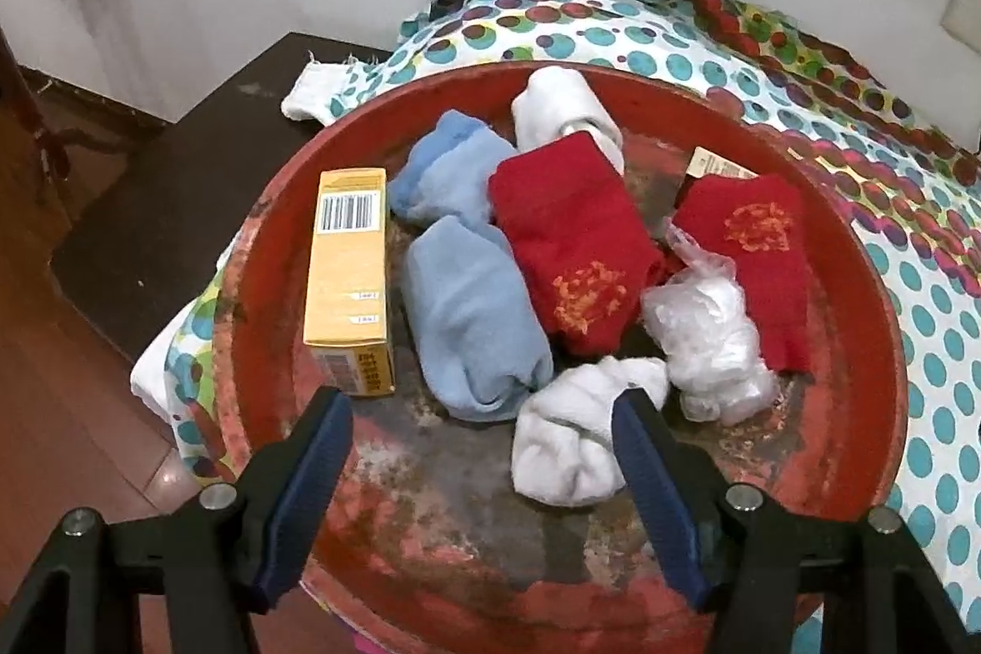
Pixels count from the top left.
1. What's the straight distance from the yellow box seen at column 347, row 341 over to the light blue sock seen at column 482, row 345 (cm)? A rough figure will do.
Around 5 centimeters.
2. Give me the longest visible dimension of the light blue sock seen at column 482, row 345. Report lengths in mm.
Around 82 millimeters, longest side.
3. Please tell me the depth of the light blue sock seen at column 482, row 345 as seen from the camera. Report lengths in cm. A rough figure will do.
18 centimeters, roughly.
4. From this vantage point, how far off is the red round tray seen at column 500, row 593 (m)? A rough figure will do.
Somewhere near 0.16 meters.
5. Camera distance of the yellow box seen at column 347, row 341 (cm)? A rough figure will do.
I'd estimate 17 centimeters.
